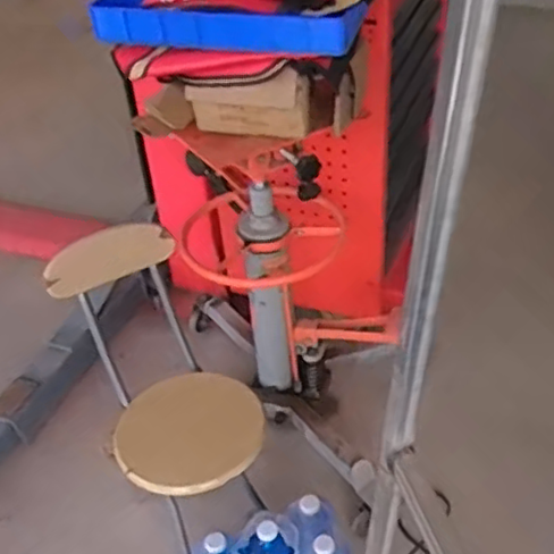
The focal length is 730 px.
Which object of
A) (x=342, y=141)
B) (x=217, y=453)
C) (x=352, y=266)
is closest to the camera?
(x=217, y=453)

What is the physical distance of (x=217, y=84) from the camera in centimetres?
129.7

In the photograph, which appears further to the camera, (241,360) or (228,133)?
(241,360)

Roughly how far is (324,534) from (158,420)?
0.406m

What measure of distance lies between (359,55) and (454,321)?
96.7cm

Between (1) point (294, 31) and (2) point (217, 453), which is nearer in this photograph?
(1) point (294, 31)

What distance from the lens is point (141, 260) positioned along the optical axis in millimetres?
1448

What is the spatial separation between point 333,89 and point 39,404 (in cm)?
118.2

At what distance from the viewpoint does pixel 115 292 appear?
2229 mm

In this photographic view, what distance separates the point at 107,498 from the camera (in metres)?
1.788

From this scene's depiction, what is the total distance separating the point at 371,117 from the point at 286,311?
18.59 inches

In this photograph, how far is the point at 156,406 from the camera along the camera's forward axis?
54.99 inches

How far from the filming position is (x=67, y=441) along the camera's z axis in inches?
77.67

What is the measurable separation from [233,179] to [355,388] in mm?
635

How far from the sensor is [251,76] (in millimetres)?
1259

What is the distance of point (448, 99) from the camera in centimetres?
52.0

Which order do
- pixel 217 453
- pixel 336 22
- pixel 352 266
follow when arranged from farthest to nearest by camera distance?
1. pixel 352 266
2. pixel 217 453
3. pixel 336 22

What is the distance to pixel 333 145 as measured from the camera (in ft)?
5.436

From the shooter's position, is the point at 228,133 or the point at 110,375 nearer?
the point at 228,133

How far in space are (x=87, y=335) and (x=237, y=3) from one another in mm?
1142

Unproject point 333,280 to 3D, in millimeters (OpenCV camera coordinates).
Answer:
(151, 11, 1938)

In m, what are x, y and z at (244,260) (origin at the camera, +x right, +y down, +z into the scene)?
(-0.067, -0.034, 1.569)

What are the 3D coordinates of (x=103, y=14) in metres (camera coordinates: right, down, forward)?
(-0.283, -0.431, 1.267)
